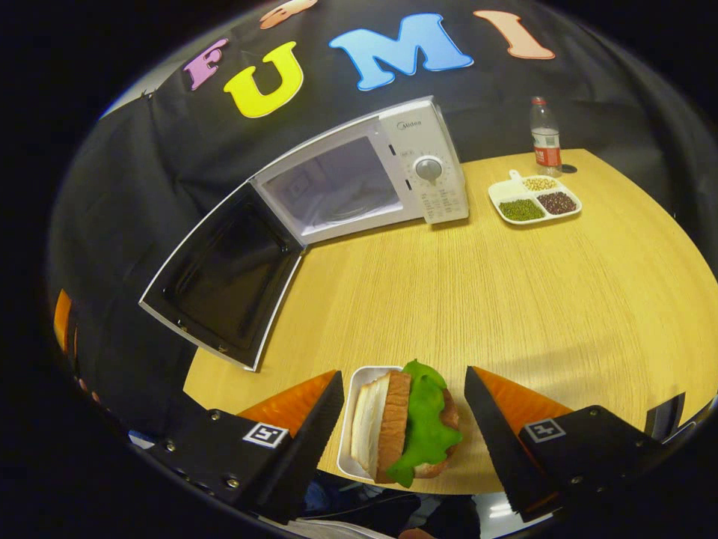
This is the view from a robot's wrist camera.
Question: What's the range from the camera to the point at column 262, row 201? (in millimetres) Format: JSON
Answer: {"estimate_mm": 502}

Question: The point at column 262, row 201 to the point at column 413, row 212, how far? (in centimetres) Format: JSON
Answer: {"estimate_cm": 34.0}

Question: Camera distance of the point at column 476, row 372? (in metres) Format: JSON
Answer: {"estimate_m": 0.123}

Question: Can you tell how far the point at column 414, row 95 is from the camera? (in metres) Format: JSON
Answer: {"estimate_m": 0.498}

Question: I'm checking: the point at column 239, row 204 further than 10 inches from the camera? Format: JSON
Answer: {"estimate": true}

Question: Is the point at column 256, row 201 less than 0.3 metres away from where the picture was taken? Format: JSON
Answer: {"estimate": false}

